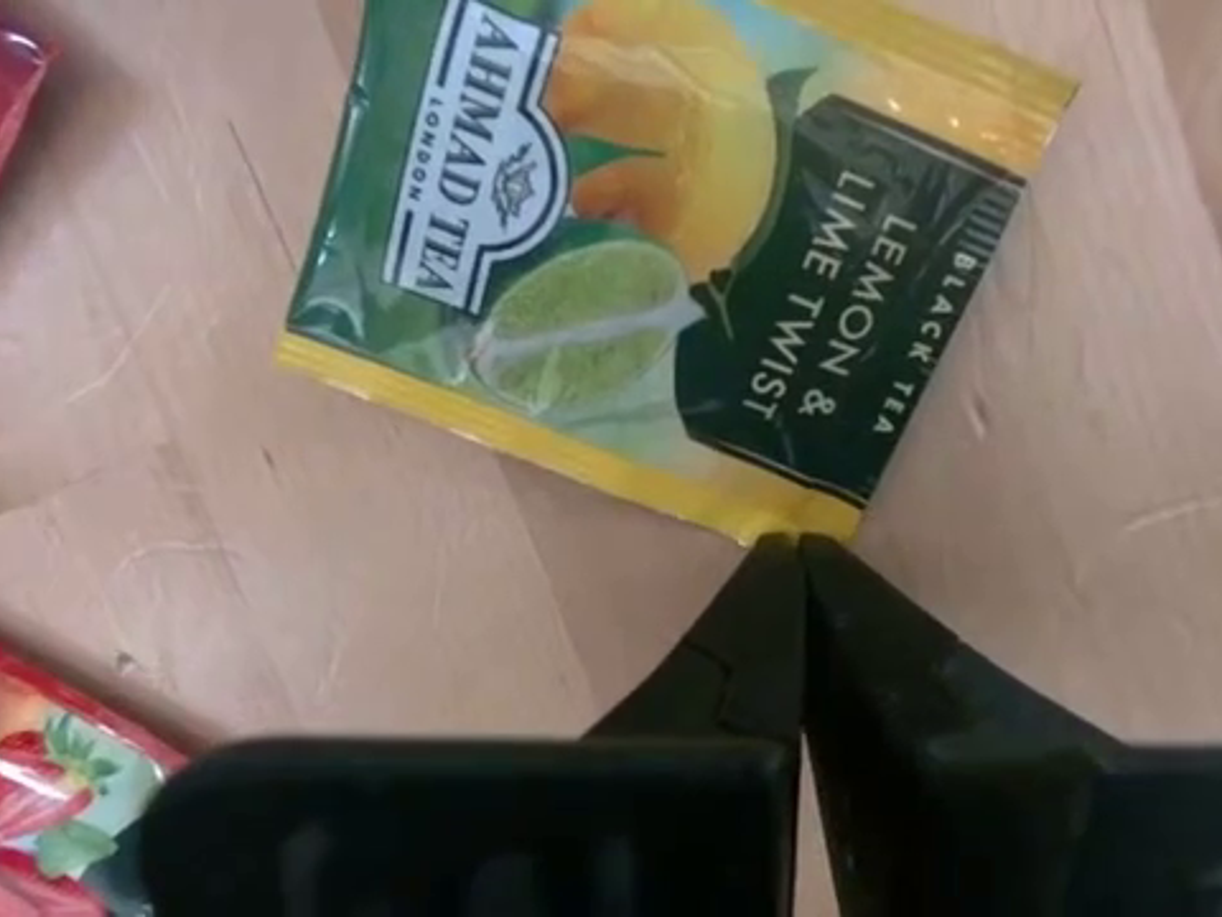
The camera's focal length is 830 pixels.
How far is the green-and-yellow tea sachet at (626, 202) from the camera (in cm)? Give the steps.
Physical span ≈ 7.0 cm
Edges: (349, 96), (953, 327)
Span in the image = √((953 − 349)² + (327 − 96)²) = 647 px
Distance from the camera = focal length × physical span ÷ span in the image = 830 × 7.0 ÷ 647 = 9.0 cm
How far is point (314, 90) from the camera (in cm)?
10.3
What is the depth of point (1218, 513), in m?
0.095
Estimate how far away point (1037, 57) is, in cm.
9.0
